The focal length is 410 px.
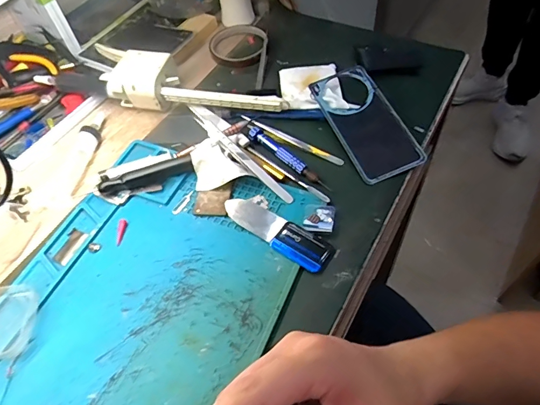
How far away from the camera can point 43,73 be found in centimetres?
56.4

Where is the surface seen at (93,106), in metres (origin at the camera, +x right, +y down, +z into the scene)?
(-0.230, -0.125, 0.548)

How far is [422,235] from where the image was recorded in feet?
4.095

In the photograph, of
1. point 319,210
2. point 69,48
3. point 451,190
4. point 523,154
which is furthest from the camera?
point 451,190

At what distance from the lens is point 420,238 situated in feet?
4.095

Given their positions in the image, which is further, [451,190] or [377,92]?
[451,190]

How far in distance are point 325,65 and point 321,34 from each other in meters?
0.094

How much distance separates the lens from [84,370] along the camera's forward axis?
353 millimetres

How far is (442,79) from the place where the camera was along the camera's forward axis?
0.548 m

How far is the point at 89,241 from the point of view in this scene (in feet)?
1.399

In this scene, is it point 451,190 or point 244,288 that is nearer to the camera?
point 244,288

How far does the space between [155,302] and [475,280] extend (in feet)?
3.611

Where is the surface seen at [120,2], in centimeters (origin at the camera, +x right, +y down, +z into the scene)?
(-24.3, -32.7, 68.3)

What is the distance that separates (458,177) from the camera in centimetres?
155.2

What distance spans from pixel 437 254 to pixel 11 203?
43.92 inches

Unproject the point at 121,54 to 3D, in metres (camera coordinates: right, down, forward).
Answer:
(-0.193, -0.192, 0.544)

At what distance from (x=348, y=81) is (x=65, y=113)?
368mm

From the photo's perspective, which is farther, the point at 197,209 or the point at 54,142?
the point at 54,142

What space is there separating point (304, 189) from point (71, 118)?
32.1cm

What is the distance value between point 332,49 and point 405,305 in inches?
16.59

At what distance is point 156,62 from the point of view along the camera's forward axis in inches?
20.52

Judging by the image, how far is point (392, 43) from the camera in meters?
0.558

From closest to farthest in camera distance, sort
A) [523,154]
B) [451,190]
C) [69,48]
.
1. [69,48]
2. [523,154]
3. [451,190]
